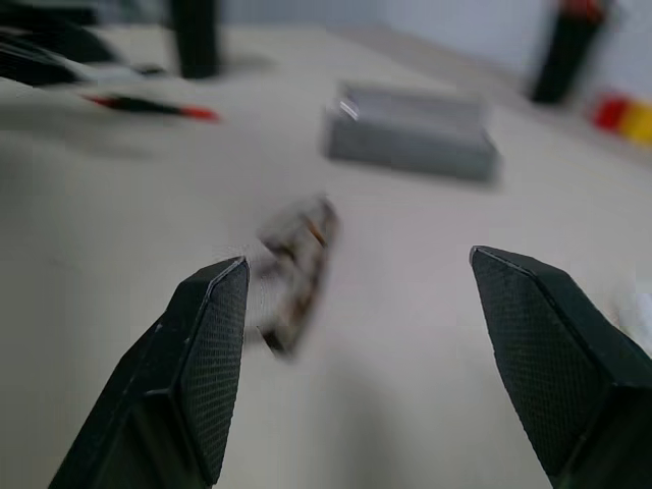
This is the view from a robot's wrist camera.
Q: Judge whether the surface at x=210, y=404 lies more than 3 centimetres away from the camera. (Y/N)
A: Y
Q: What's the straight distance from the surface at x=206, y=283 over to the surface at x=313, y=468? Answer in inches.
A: 4.2 inches
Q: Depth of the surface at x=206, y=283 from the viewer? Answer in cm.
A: 7.5 centimetres
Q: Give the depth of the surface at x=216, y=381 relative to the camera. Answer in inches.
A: 2.9 inches
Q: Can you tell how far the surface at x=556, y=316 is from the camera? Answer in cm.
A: 6.6 centimetres
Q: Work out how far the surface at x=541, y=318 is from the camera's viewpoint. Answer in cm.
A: 7.0 centimetres
